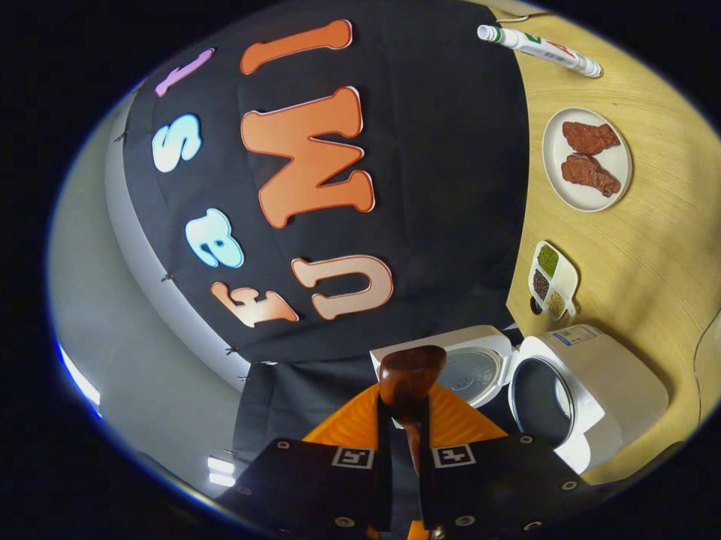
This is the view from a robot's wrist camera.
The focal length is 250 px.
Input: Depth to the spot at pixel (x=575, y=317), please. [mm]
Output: approximately 342mm
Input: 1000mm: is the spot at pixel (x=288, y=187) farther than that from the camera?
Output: no
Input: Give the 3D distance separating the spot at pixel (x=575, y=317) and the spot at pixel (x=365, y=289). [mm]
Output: approximately 648mm
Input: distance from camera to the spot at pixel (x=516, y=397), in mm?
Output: approximately 327mm
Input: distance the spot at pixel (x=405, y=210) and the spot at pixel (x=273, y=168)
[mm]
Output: approximately 375mm
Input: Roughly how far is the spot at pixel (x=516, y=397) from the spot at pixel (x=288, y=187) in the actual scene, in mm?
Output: approximately 755mm
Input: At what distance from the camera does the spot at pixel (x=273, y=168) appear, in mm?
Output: approximately 538mm
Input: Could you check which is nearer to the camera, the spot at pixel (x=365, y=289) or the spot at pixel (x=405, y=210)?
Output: the spot at pixel (x=405, y=210)
